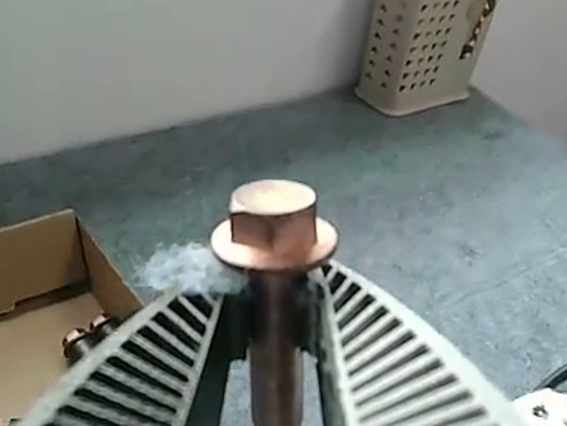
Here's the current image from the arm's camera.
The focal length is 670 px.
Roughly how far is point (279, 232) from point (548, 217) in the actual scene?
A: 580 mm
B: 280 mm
A: 580 mm

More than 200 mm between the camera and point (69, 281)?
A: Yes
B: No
A: Yes

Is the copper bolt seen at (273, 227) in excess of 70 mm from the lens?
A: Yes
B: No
A: Yes

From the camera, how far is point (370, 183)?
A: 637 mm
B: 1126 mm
A: 637 mm

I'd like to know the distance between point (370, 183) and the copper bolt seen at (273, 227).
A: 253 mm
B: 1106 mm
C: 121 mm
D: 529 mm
D: 529 mm

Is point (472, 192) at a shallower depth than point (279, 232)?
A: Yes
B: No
B: No

